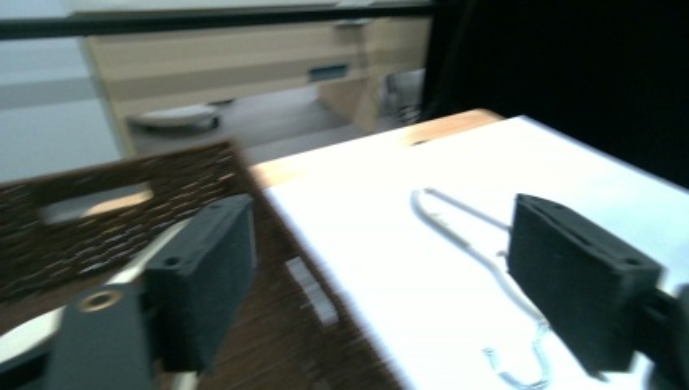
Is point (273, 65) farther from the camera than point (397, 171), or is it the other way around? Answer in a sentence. Point (273, 65) lies farther out.
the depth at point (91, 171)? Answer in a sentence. Point (91, 171) sits about 31.0 cm away.
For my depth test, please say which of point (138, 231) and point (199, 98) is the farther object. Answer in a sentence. Point (199, 98) lies farther out.
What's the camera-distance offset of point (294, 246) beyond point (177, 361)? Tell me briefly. Around 18.7 cm deeper.
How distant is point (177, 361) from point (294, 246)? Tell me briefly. roughly 18.7 cm
